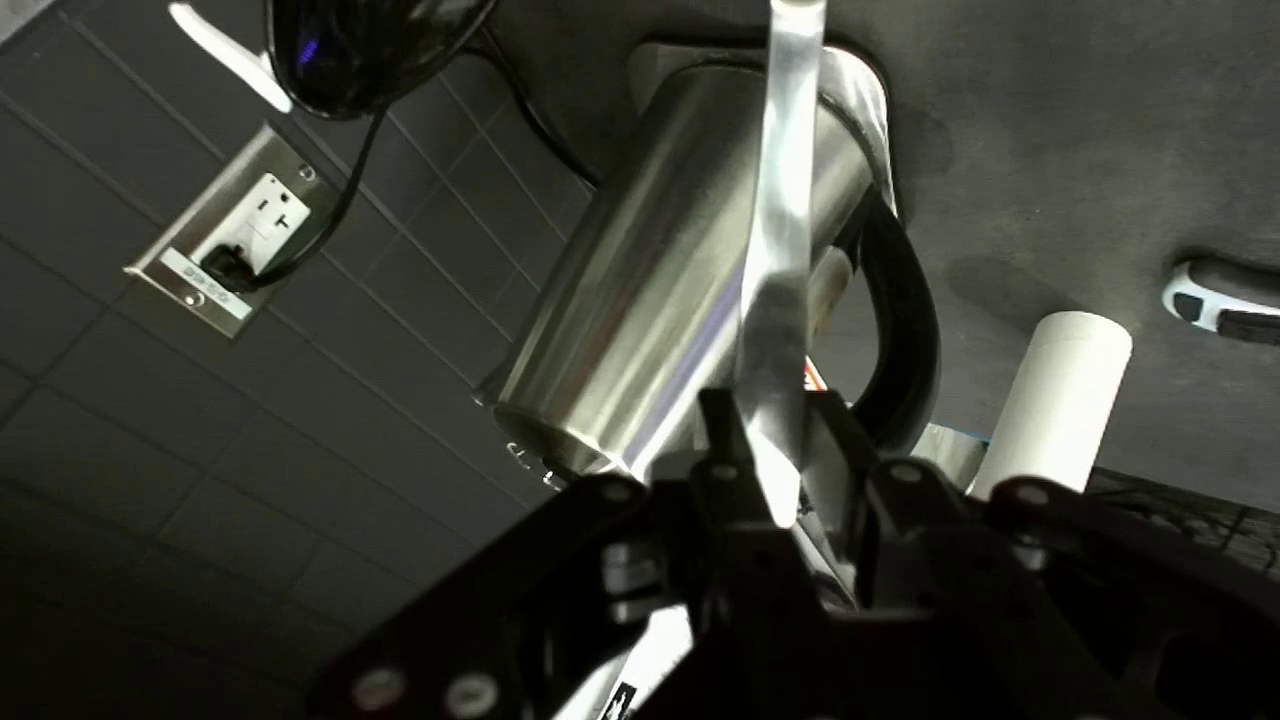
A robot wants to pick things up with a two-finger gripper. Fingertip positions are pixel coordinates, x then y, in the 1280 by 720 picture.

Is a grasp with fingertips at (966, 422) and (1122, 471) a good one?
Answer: Yes

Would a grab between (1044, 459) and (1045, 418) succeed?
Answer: Yes

